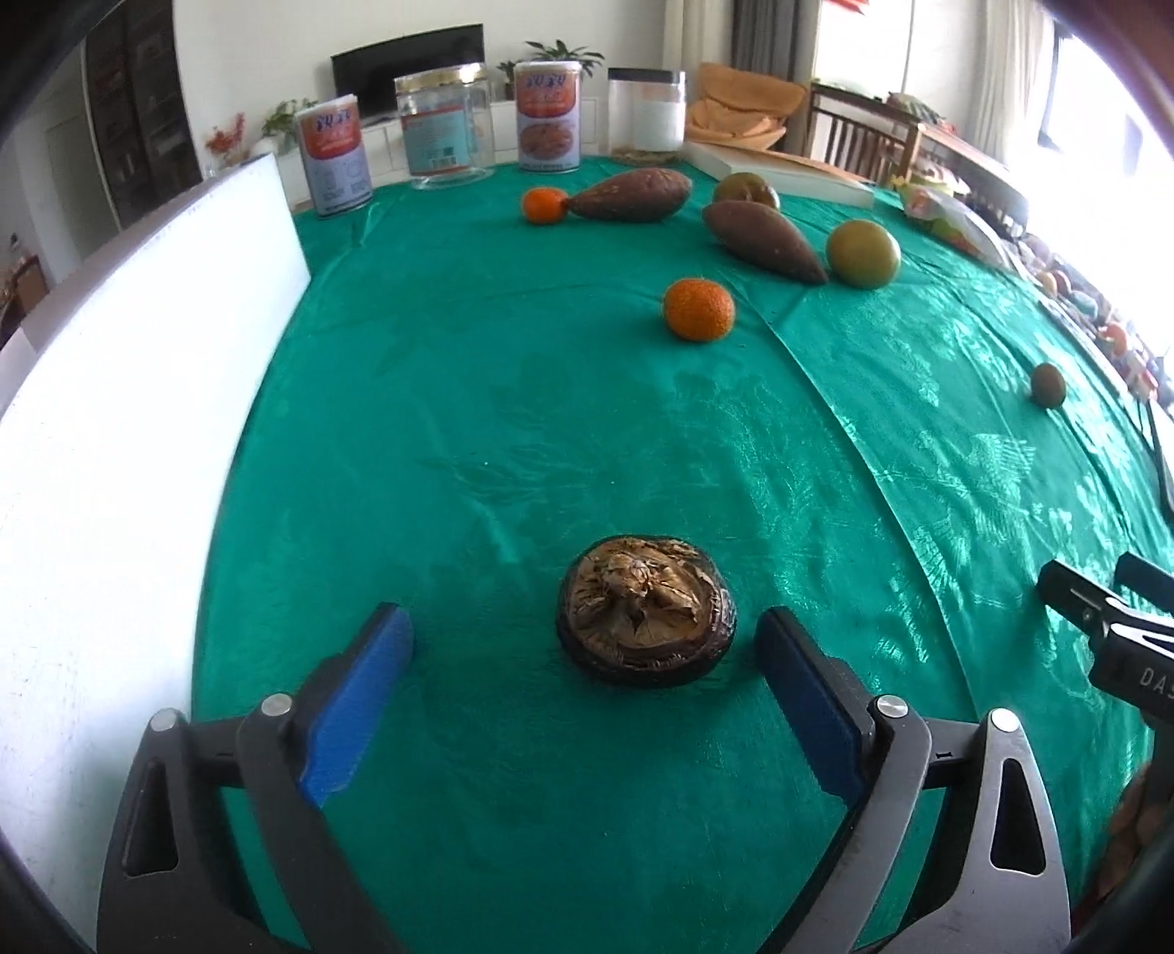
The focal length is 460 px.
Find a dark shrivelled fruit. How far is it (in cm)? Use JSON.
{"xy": [646, 607], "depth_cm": 9.6}
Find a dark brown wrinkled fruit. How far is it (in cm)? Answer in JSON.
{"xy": [752, 230], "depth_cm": 22.8}
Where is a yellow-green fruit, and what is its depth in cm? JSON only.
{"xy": [862, 253], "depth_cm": 21.8}
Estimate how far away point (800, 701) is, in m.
0.083
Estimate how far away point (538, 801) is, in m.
0.091
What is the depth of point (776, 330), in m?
0.203
